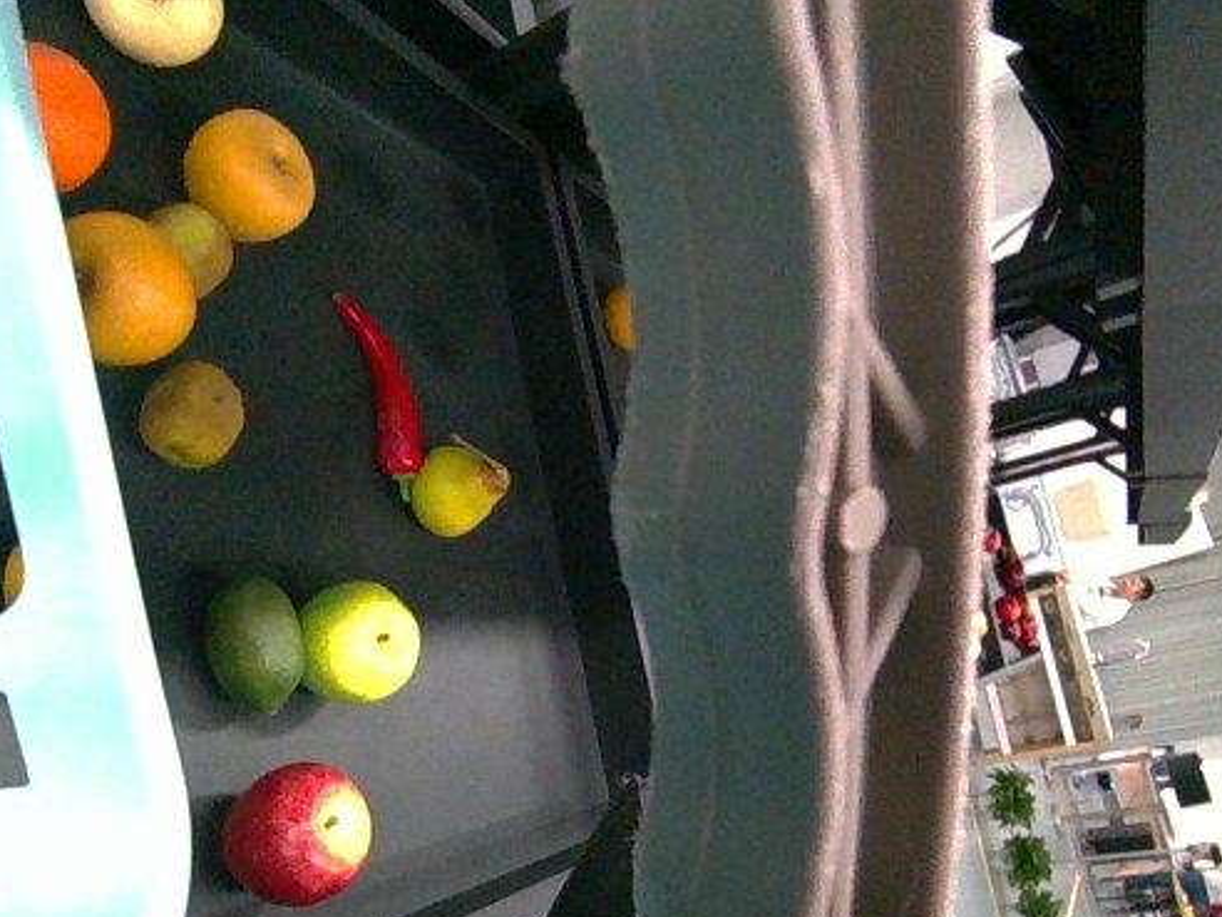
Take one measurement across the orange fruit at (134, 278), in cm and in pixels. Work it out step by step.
True size ≈ 7.8 cm
Opposite edges: (120, 211), (152, 362)
Apparent size = sqrt((152 - 120)^2 + (362 - 211)^2) = 154 px
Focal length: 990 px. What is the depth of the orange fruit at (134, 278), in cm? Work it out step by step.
Distance = focal length * true size / apparent size = 990 * 7.8 / 154 = 50.1 cm
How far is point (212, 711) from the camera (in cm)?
57.2
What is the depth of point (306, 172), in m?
0.66
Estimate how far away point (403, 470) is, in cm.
75.3
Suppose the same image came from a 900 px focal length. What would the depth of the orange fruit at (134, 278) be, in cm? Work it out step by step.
Distance = focal length * true size / apparent size = 900 * 7.8 / 154 = 45.6 cm
